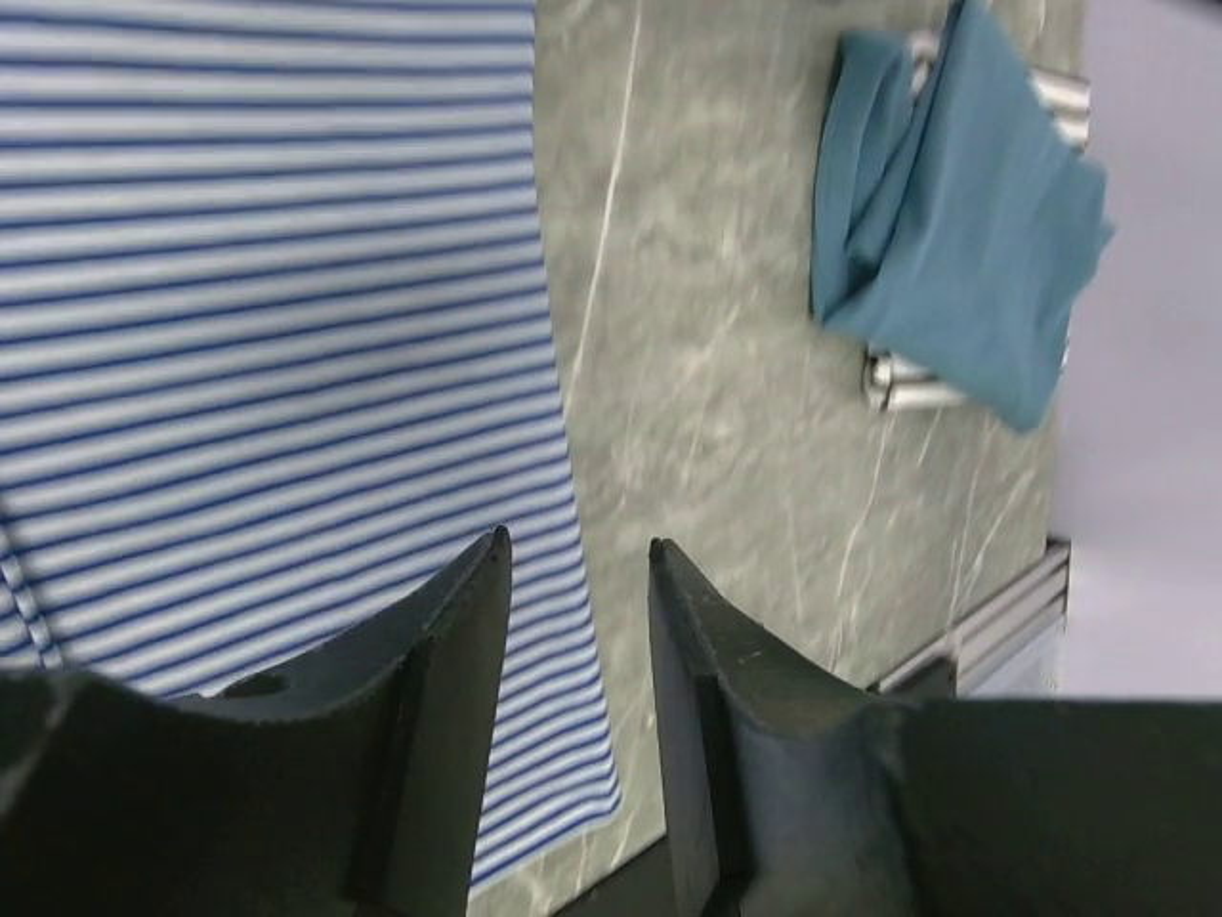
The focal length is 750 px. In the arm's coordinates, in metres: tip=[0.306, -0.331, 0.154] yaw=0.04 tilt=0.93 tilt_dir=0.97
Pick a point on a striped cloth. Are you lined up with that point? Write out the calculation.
Striped cloth: pixel (281, 386)
Spot straight below the gripper: (343, 455)
Gap right in the picture ≈ -0.019 m
Gap up in the picture ≈ 0.025 m
Picture right, in the arm's axes = (cos(yaw), sin(yaw)) = (cos(0.04), sin(0.04)) = (0.999, 0.040)
Picture up, in the arm's axes = (-sin(yaw), cos(yaw)) = (-0.040, 0.999)
Move = gap right * picture right + gap up * picture up = -0.019 * (0.999, 0.040) + 0.025 * (-0.040, 0.999) = (-0.020, 0.024) m
New position = tip + move = (0.306, -0.331) + (-0.020, 0.024) = (0.286, -0.307) m
Distance to move = sqrt((-0.020)^2 + 0.024^2) = 0.031 m
Lined up (within 0.02 m)? 0.031 >= 0.02, so no
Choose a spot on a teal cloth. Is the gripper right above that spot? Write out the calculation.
Teal cloth: pixel (961, 228)
Spot straight below the gripper: (343, 455)
Gap right in the picture ≈ 0.307 m
Gap up in the picture ≈ 0.097 m
Picture right, in the arm's axes = (cos(yaw), sin(yaw)) = (cos(0.04), sin(0.04)) = (0.999, 0.040)
Picture up, in the arm's axes = (-sin(yaw), cos(yaw)) = (-0.040, 0.999)
Move = gap right * picture right + gap up * picture up = 0.307 * (0.999, 0.040) + 0.097 * (-0.040, 0.999) = (0.303, 0.109) m
New position = tip + move = (0.306, -0.331) + (0.303, 0.109) = (0.609, -0.222) m
Distance to move = sqrt(0.303^2 + 0.109^2) = 0.322 m
Lined up (within 0.02 m)? 0.322 >= 0.02, so no
